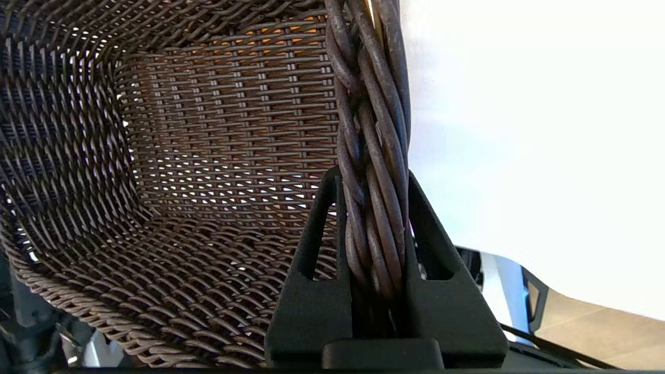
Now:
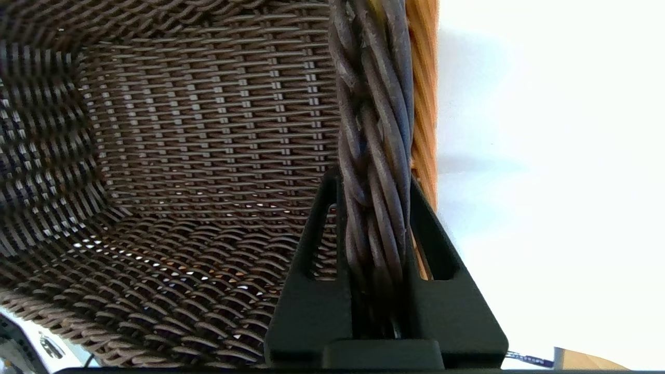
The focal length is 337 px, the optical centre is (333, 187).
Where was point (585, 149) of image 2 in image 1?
[512, 119]
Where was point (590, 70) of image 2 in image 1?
[517, 59]
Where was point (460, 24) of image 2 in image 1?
[431, 20]
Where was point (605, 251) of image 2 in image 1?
[524, 202]
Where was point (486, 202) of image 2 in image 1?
[441, 160]
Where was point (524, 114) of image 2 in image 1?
[471, 90]
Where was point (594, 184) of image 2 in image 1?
[518, 146]
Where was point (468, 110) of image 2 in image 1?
[433, 85]
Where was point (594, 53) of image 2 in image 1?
[519, 47]
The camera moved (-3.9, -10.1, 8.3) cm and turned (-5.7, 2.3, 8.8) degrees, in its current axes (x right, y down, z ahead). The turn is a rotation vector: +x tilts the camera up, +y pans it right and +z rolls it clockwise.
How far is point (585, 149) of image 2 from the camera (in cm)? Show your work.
In image 1: (512, 119)
Lens distortion: small
Without the rotation = (512, 119) rotated by (5.7, -2.3, -8.8) degrees = (485, 59)
Disparity in x = 485 - 585 = -100 px
Pixels from centre = 485 - 333 = 152 px
Depth = (focal length * move right - pixels from centre * move ahead) / disparity = (337 * (-3.9) - 152 * 8.3) / (-100) = (-1314.3 - 1261.6) / (-100) = -2575.9 / (-100) = 25.8 cm
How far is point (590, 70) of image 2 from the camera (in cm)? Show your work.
In image 1: (517, 59)
Lens distortion: small
Without the rotation = (517, 59) rotated by (5.7, -2.3, -8.8) degrees = (483, -5)
Disparity in x = 483 - 590 = -107 px
Pixels from centre = 483 - 333 = 150 px
Depth = (focal length * move right - pixels from centre * move ahead) / disparity = (337 * (-3.9) - 150 * 8.3) / (-107) = (-1314.3 - 1245) / (-107) = -2559.3 / (-107) = 23.9 cm
